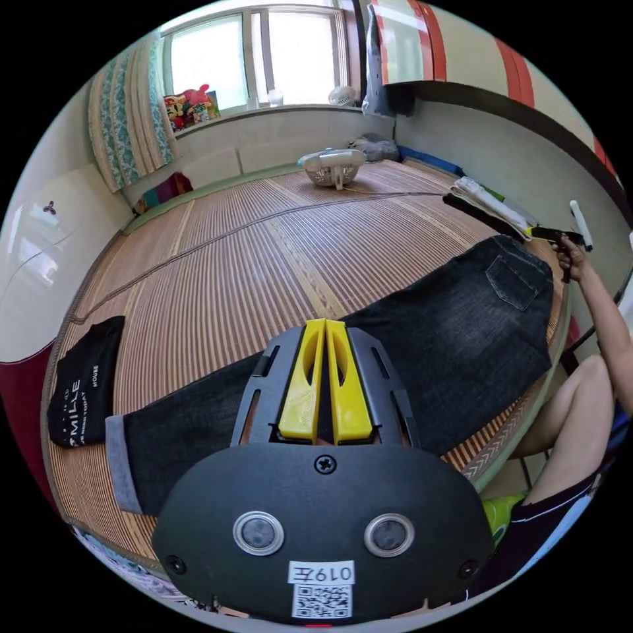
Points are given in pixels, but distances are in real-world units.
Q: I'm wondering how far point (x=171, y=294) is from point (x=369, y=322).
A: About 0.595 metres apart.
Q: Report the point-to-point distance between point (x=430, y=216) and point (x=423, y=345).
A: It's about 0.701 metres.
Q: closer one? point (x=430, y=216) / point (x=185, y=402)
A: Point (x=185, y=402), by the look of it.
